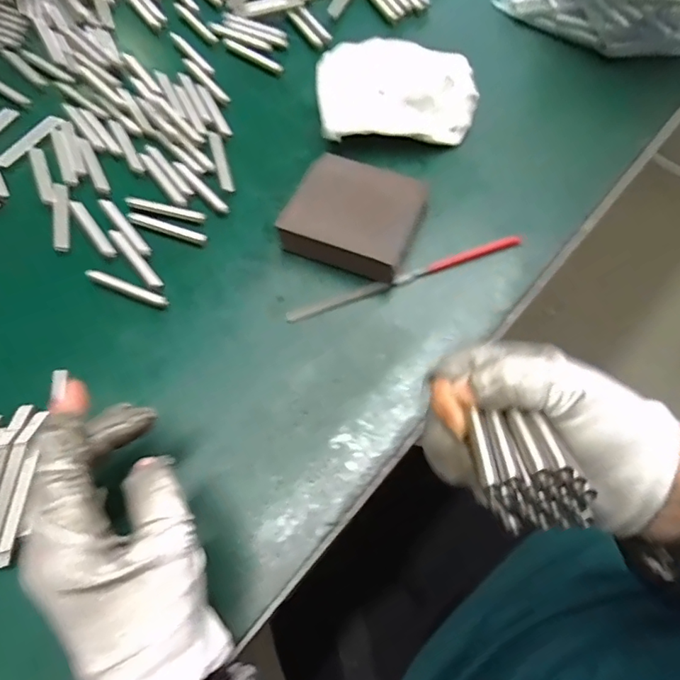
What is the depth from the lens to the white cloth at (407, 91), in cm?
37.7
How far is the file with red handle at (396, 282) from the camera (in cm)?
32.9
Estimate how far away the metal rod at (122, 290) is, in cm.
33.8
